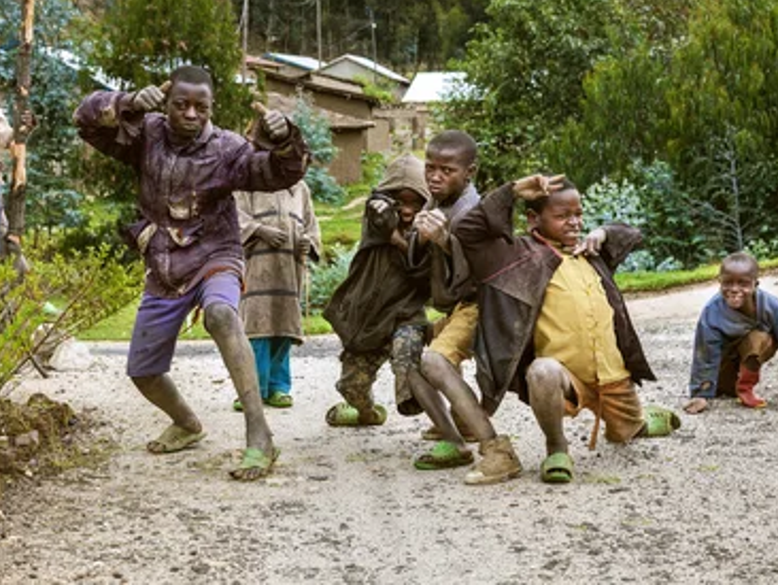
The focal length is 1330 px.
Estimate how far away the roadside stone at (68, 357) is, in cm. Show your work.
Edges: (48, 360), (94, 360)
Physical size ≈ 32.6 cm
Size in the image = 94 - 48 = 46 px
Depth = focal length × physical size / size in the image = 1330 × 32.6 / 46 = 942.6 cm
